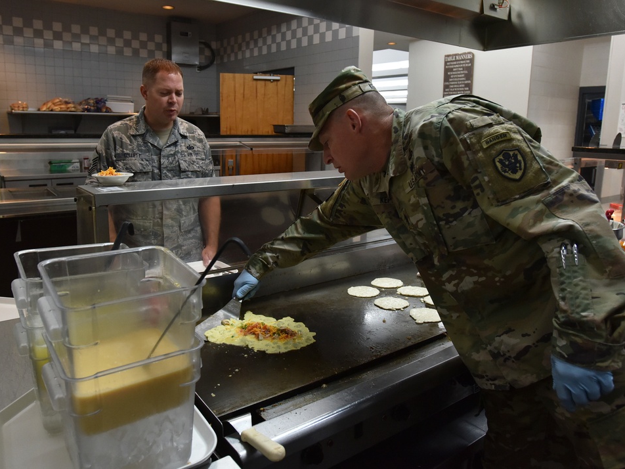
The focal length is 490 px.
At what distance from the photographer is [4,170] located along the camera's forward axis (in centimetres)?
473

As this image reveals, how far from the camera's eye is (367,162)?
4.91 feet

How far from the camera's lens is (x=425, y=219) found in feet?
4.46

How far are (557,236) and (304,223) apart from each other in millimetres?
879

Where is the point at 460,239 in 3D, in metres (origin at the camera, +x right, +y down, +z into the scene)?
(0.39, 0.01, 1.31)

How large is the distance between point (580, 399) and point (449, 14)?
1262 mm

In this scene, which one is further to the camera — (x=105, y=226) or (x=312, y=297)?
(x=312, y=297)

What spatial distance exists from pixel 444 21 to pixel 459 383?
3.98ft

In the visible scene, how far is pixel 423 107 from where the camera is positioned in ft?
4.61

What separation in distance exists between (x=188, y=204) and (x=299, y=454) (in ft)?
3.35

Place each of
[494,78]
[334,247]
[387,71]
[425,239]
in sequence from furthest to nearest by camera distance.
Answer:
1. [387,71]
2. [494,78]
3. [334,247]
4. [425,239]

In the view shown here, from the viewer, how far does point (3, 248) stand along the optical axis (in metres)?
3.26

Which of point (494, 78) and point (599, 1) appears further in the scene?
point (494, 78)

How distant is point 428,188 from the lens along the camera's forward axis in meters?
1.34

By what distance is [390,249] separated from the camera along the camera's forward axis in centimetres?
240

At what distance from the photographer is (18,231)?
3.31 meters

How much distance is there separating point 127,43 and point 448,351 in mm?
7755

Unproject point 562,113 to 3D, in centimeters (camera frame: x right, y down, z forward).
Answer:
(302, -146, 595)

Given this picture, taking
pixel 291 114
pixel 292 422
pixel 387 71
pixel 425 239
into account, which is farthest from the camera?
pixel 387 71

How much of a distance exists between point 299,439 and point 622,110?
5774 millimetres

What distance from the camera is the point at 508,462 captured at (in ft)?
4.82

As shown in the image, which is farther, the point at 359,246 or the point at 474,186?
the point at 359,246

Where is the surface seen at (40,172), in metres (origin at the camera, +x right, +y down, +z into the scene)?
(-2.67, -0.61, 4.86)
